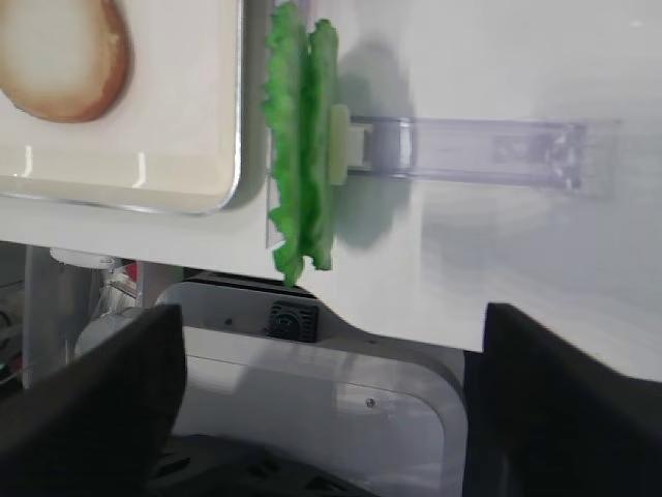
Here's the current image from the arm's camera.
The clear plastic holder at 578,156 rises 0.04 meters from the work surface.
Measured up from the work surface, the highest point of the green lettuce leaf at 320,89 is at 0.10 meters.
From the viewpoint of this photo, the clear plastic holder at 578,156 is 0.27 meters away.
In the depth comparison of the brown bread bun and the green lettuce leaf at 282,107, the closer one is the green lettuce leaf.
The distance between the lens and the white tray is 0.32 meters.
